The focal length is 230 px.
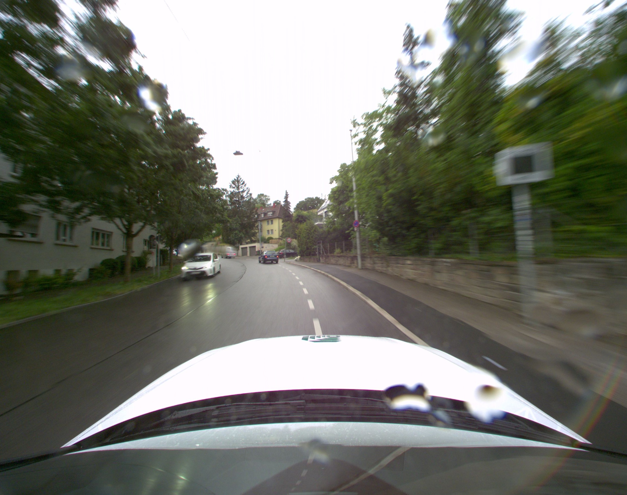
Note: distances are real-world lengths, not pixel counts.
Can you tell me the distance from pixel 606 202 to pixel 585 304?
1.99 m

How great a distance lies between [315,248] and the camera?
2526cm

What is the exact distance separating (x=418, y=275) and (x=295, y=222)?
60525mm

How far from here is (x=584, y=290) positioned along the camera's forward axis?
401 cm

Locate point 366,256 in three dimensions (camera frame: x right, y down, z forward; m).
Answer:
(2.80, 0.58, 13.43)

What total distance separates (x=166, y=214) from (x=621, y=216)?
1950 cm

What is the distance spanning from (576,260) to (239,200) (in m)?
65.4

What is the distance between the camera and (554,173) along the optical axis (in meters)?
4.18

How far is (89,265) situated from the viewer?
15.5m

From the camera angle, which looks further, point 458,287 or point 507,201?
point 458,287

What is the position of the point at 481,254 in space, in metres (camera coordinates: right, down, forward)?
(3.97, 0.20, 5.70)

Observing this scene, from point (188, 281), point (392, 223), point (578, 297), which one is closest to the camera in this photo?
point (578, 297)

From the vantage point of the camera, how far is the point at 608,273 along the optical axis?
3.90 metres

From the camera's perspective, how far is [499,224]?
513cm

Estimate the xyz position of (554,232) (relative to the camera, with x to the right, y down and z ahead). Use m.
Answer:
(4.48, -0.26, 4.45)

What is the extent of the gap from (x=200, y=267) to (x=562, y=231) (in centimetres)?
1568

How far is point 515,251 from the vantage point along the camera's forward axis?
198 inches

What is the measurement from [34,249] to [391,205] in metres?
17.4

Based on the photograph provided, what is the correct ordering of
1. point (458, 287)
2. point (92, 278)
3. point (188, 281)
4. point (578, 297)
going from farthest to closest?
point (92, 278) > point (188, 281) > point (458, 287) > point (578, 297)

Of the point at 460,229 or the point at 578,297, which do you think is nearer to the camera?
the point at 578,297

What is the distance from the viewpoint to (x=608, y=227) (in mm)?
4282

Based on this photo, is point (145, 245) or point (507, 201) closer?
point (507, 201)

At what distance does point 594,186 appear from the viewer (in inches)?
168
